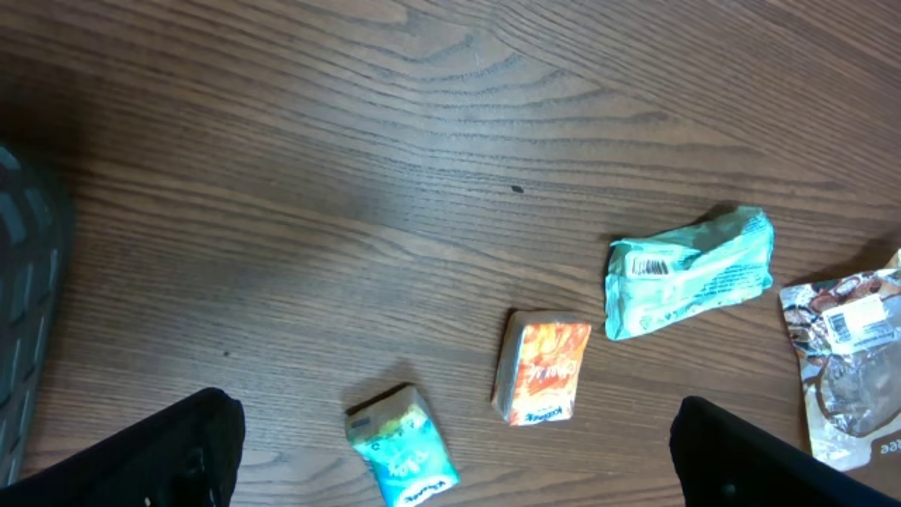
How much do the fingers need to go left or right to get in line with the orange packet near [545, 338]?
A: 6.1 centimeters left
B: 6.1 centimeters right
B: 6.1 centimeters right
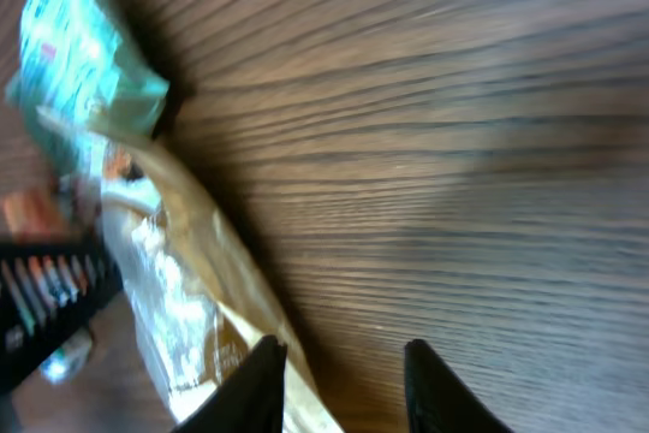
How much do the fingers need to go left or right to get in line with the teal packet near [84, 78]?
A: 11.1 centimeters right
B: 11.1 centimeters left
B: 11.1 centimeters left
